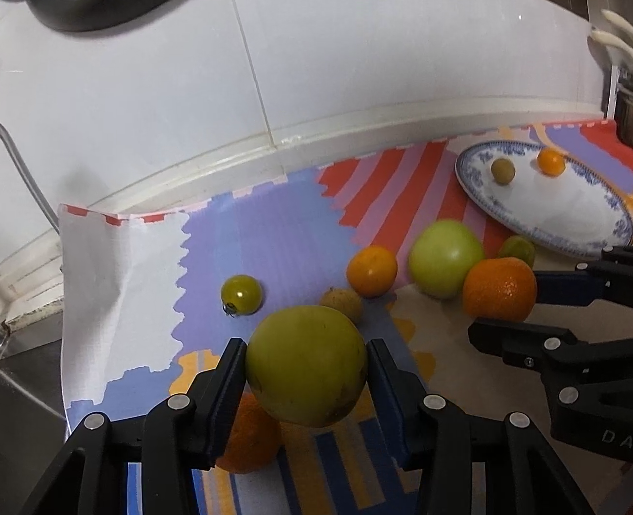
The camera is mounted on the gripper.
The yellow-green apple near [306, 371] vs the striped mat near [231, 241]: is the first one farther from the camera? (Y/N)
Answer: N
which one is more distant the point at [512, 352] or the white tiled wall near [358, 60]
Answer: white tiled wall near [358, 60]
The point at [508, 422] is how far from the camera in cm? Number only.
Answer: 6.2
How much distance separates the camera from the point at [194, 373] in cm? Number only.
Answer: 17.2
